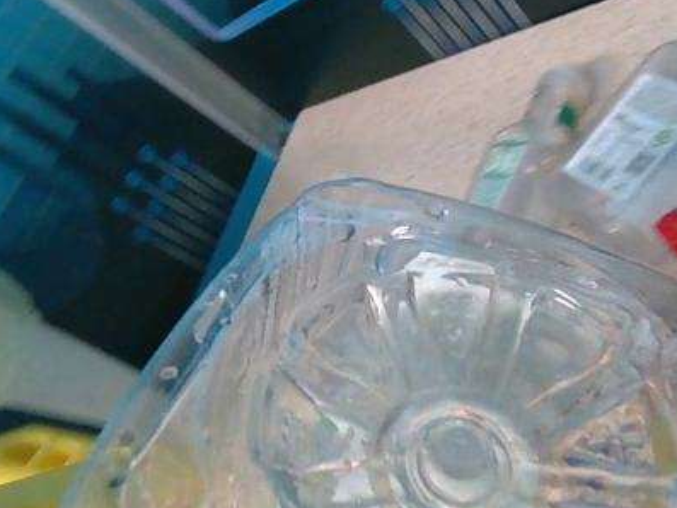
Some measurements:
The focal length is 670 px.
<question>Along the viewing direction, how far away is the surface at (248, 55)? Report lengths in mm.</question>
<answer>833 millimetres</answer>
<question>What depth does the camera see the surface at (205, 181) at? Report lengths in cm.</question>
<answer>89.9 centimetres</answer>
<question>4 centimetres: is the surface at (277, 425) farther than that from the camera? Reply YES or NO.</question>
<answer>YES</answer>
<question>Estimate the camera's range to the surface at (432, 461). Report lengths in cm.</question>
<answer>7.9 centimetres</answer>
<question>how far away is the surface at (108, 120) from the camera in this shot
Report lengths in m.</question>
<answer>0.823 metres</answer>
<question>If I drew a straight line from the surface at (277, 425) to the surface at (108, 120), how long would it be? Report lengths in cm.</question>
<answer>80.9 centimetres</answer>
